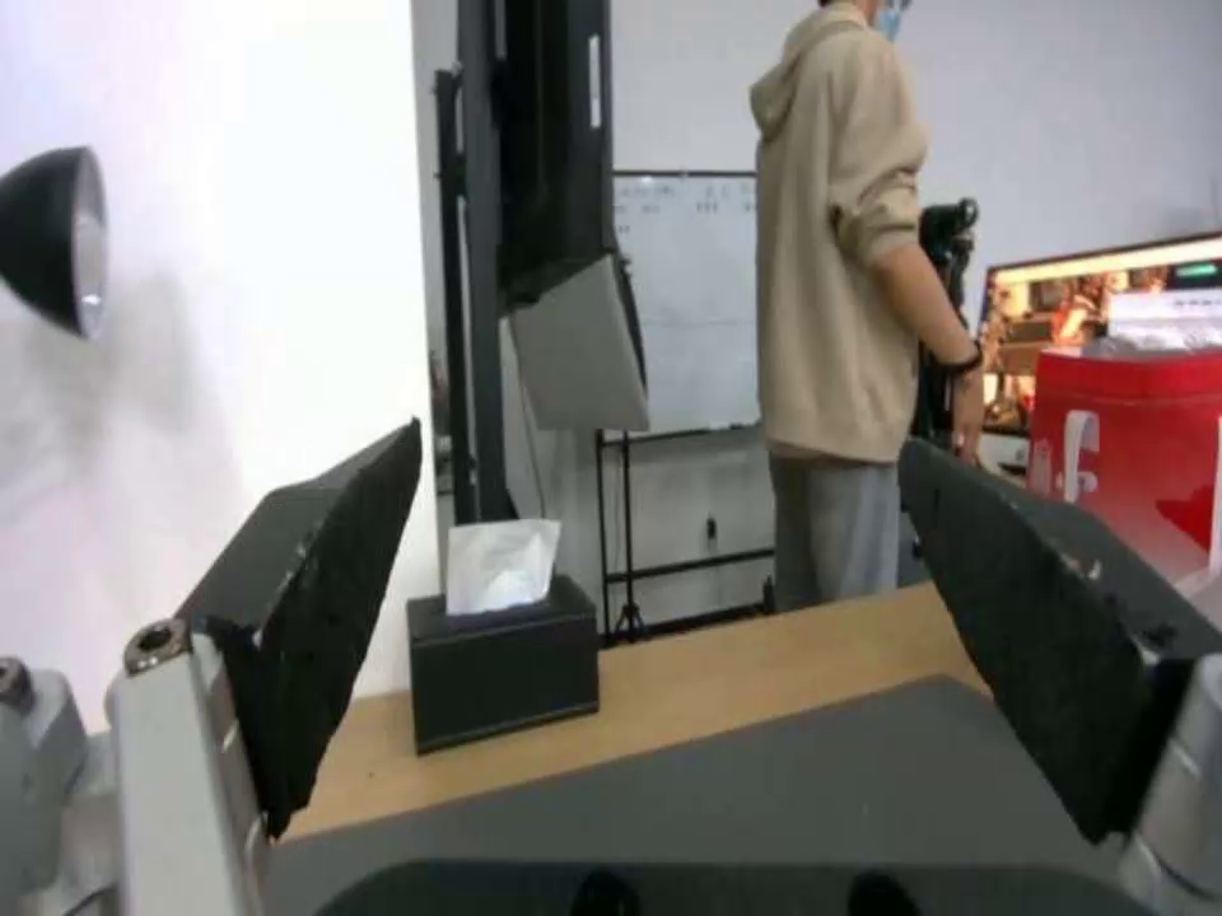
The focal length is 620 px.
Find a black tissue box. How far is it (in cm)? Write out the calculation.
Position in the image: (516, 669)
Opposite edges: (411, 678), (597, 647)
Size in the image = √((597 - 411)² + (678 - 647)²) = 189 px
True size ≈ 20.2 cm
Distance from the camera = focal length × true size / size in the image = 620 × 20.2 / 189 = 66.3 cm
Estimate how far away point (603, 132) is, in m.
0.783
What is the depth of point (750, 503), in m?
3.296
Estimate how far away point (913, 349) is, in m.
1.273
